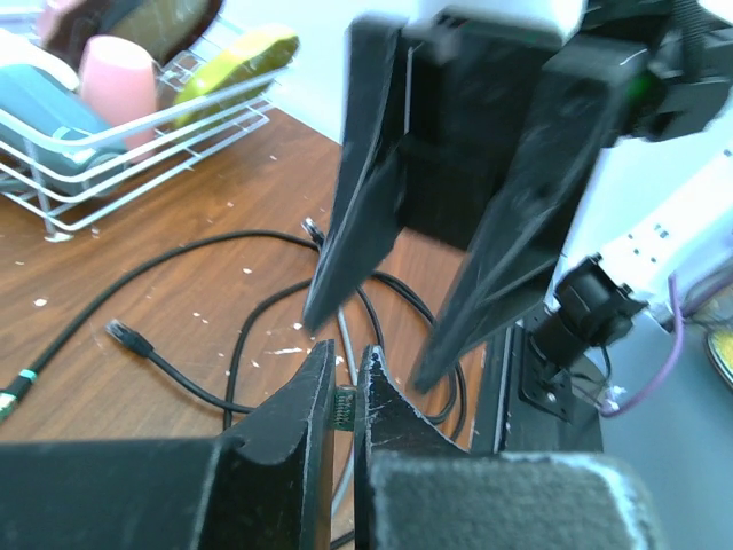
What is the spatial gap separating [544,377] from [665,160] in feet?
1.37

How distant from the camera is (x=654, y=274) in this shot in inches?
17.92

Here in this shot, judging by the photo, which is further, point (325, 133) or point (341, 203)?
point (325, 133)

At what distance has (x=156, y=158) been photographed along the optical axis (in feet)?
1.54

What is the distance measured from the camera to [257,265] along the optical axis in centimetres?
48.7

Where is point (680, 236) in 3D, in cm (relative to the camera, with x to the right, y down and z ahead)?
(30.4, -4.2, 43.7)

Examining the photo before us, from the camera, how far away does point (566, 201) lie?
16.0cm

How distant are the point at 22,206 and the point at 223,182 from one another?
21.2 cm

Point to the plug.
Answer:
(340,408)

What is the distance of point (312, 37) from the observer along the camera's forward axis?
0.74 meters

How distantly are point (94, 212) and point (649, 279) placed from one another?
0.57 meters

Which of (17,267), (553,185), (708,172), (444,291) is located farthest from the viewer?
(444,291)

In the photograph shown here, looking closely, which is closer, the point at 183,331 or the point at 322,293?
the point at 322,293

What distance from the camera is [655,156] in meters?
0.69

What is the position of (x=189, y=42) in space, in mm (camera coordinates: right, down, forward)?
(-253, -323, 607)

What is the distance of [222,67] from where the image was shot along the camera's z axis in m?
0.45

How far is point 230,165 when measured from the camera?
0.59 meters

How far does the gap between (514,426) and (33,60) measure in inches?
24.62
